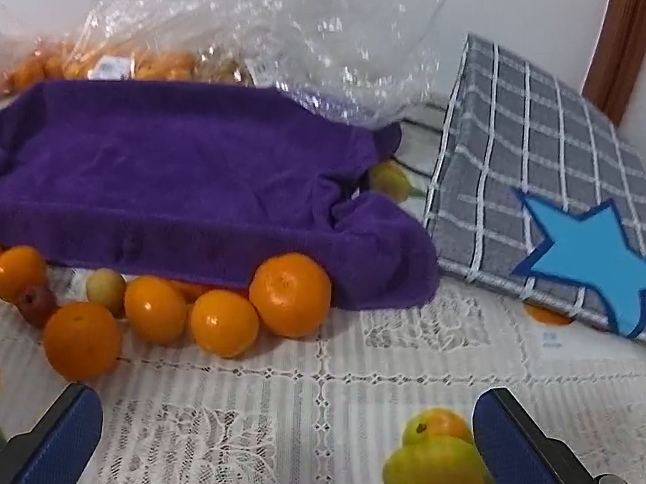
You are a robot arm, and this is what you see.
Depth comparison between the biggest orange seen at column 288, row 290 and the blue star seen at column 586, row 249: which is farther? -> the blue star
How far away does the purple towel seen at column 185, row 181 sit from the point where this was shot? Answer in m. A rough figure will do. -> 0.32 m
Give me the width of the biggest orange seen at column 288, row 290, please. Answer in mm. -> 39 mm
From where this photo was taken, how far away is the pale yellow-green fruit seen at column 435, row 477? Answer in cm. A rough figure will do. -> 18 cm
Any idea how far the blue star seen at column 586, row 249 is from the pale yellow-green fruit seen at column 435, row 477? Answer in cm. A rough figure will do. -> 22 cm
